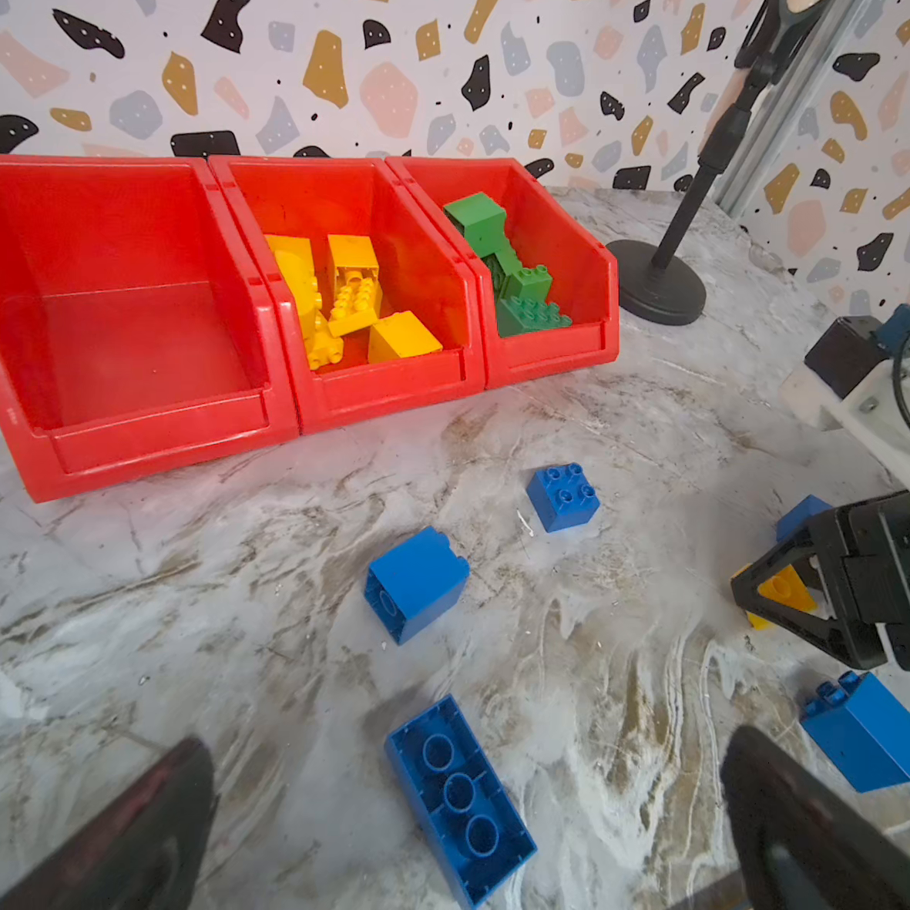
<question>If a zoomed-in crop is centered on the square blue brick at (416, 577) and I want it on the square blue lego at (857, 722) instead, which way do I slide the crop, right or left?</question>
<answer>Right</answer>
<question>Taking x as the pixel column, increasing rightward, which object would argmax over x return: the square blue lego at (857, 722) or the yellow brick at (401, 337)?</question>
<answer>The square blue lego</answer>
